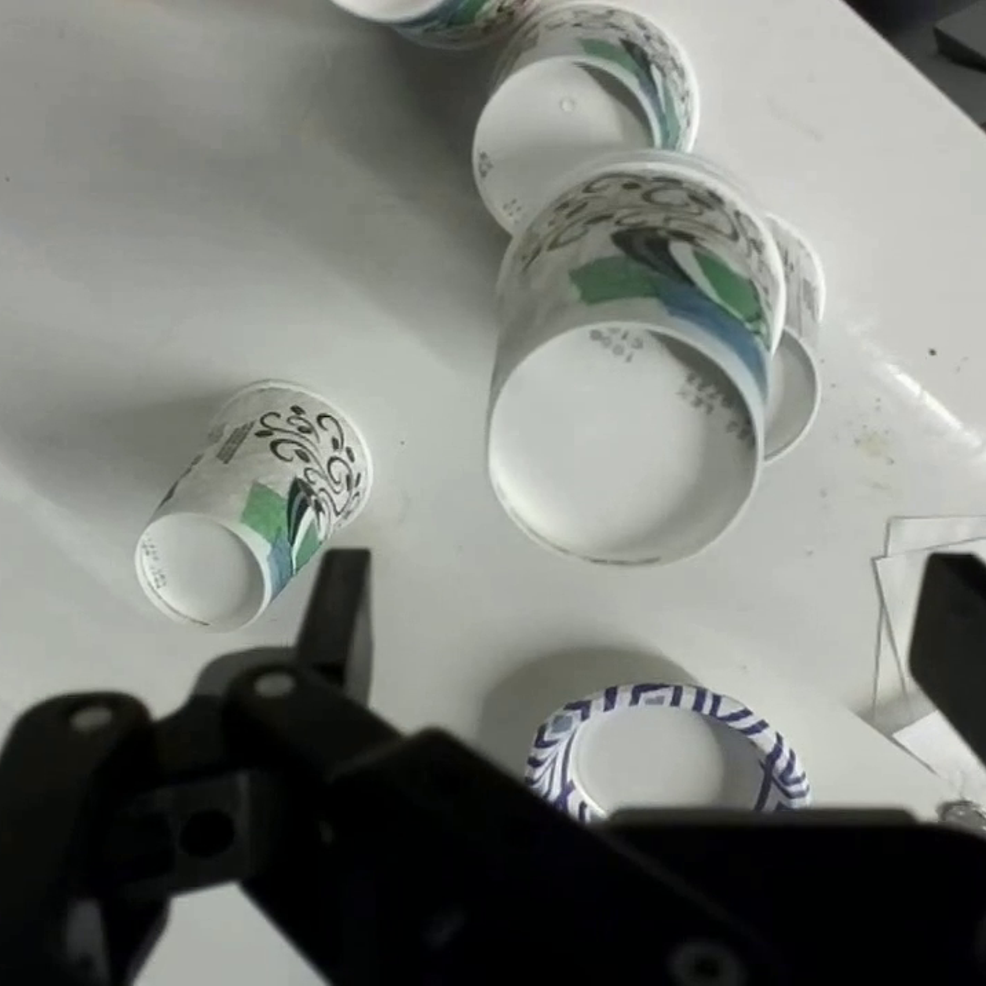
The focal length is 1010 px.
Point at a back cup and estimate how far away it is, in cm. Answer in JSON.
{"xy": [256, 506], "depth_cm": 42.5}
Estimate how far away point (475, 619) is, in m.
0.54
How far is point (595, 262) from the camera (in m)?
0.25
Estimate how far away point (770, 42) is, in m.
0.40
